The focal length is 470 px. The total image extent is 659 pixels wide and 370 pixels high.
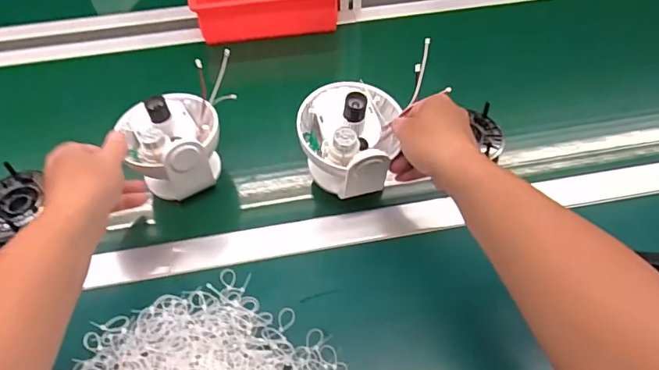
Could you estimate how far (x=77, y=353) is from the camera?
1.430 ft

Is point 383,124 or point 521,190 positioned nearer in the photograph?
point 521,190

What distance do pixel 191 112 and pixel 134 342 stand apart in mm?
267

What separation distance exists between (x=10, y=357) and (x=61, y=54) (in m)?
0.67

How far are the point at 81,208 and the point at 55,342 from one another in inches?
4.11

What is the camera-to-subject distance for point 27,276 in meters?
0.33

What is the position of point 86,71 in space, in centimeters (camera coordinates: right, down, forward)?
(-42.7, -20.0, 81.7)

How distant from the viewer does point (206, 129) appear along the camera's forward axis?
1.727ft

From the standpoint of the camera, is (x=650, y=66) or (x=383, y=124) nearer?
(x=383, y=124)

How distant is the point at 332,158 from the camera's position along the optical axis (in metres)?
0.48

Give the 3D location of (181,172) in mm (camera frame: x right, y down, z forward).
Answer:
(-162, -14, 508)

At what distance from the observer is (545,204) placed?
1.125 feet

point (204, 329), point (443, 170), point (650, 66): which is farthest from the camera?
point (650, 66)

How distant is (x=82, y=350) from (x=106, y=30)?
0.62m

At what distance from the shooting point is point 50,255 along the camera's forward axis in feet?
1.15

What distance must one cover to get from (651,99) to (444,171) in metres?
0.49

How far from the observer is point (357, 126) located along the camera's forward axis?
19.35 inches

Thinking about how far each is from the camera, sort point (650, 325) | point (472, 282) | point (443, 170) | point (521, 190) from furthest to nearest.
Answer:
point (472, 282) → point (443, 170) → point (521, 190) → point (650, 325)

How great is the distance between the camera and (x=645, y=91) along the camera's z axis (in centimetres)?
69.8

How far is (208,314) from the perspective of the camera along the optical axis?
45.4cm

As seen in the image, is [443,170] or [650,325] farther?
[443,170]

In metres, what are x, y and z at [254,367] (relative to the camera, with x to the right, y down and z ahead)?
(-0.067, 0.161, 0.411)

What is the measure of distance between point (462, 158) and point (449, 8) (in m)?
0.56
